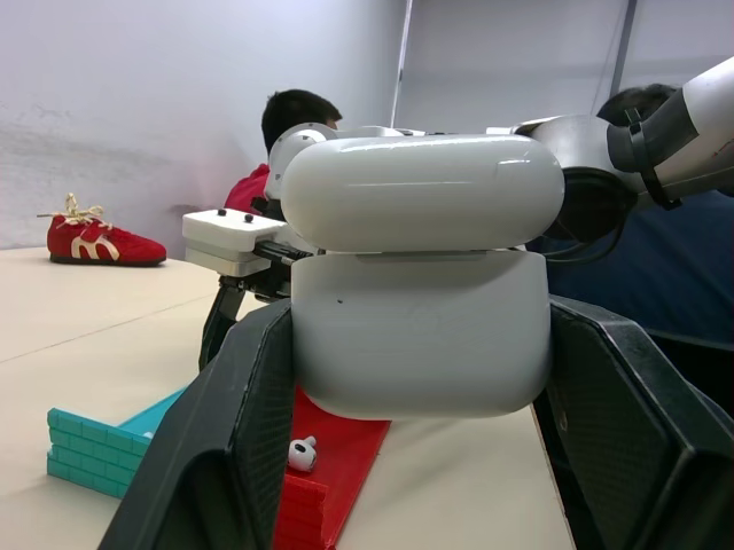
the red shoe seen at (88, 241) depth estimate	28.2 in
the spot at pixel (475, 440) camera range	12.7 in
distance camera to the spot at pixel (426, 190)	3.1 in
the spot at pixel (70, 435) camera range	8.4 in
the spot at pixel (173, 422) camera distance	2.5 in
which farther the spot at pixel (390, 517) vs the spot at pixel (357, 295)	The spot at pixel (390, 517)
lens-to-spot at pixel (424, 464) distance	11.0 in
